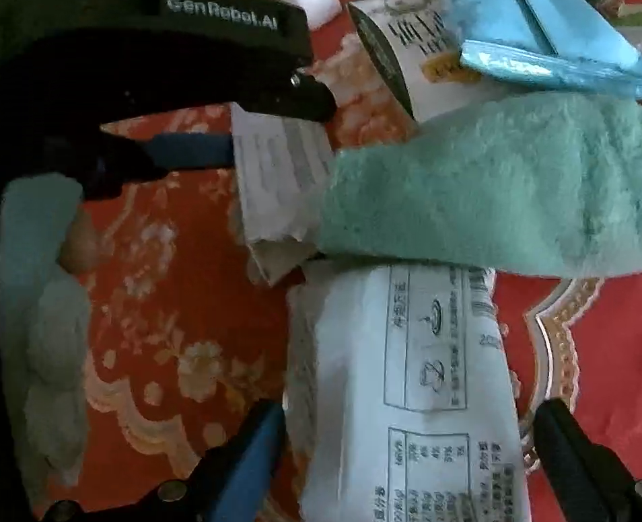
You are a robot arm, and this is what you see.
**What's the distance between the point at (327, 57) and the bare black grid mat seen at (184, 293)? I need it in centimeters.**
No bare black grid mat in view, so I can't say.

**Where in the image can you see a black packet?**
I don't see any black packet in this image.

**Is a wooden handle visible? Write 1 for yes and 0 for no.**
0

